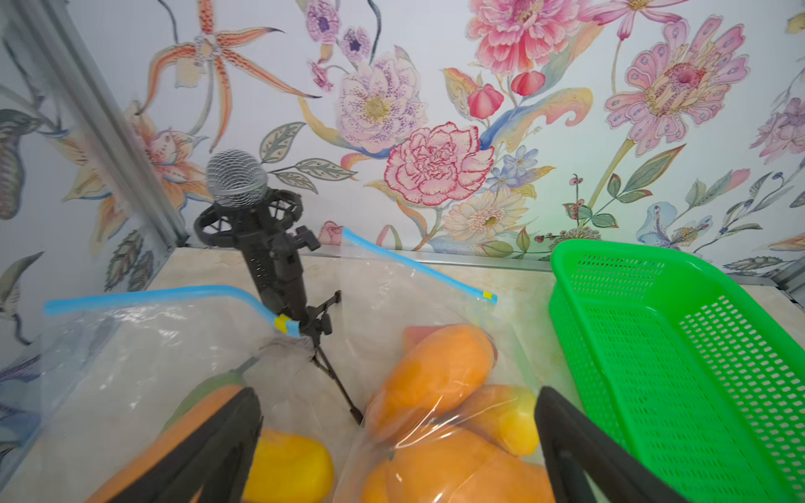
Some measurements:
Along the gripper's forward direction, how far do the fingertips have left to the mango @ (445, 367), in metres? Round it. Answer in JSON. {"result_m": 0.12}
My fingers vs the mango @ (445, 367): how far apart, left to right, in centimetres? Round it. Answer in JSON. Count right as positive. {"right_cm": 4}
